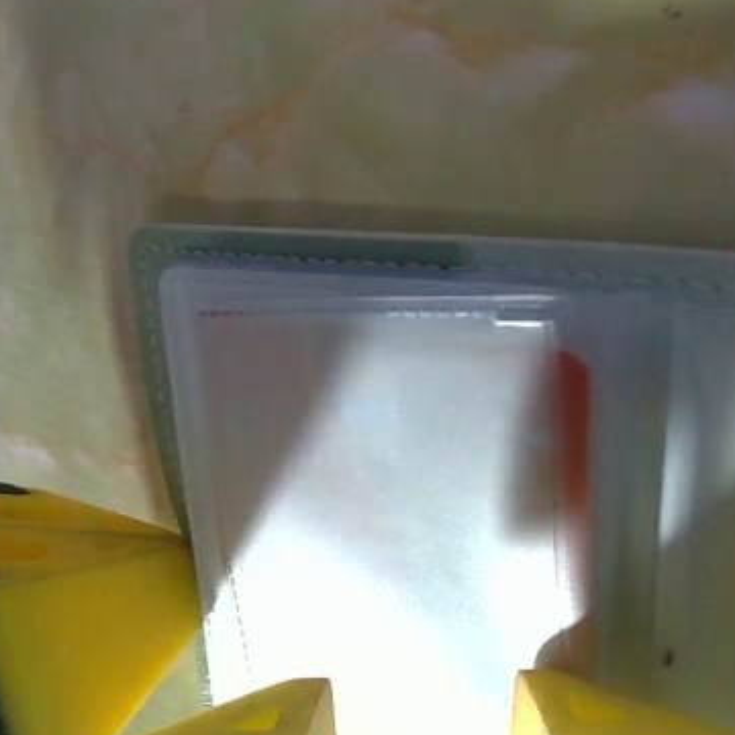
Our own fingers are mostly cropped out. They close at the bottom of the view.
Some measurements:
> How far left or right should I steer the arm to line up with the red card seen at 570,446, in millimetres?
Right: 15 millimetres.
